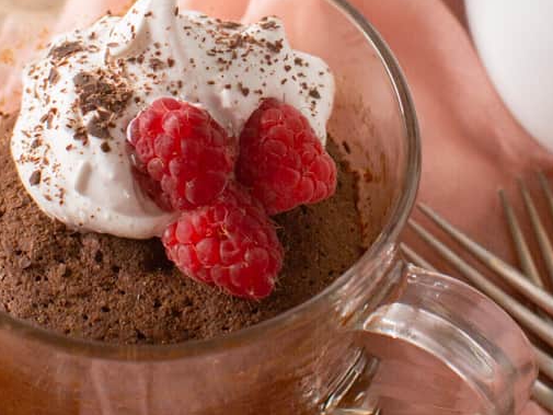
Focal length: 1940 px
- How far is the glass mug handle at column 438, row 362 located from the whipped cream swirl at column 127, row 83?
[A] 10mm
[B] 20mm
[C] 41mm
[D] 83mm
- [D] 83mm
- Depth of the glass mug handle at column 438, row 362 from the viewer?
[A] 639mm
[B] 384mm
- [B] 384mm
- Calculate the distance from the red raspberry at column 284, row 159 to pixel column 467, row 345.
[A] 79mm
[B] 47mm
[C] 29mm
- [B] 47mm
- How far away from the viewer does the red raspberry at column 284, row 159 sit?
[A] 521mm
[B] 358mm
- [B] 358mm
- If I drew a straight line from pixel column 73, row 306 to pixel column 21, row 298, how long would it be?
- 10mm.
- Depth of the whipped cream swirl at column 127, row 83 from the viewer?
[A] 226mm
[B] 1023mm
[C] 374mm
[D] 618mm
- [C] 374mm
